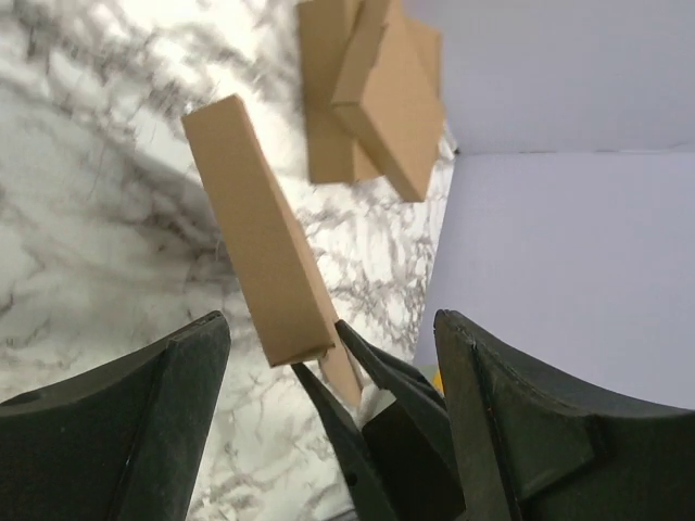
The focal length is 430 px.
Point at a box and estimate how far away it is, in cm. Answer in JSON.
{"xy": [384, 102], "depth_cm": 42.0}
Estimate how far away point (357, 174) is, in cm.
45.7
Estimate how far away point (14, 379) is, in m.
0.254
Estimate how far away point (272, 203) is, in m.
0.195
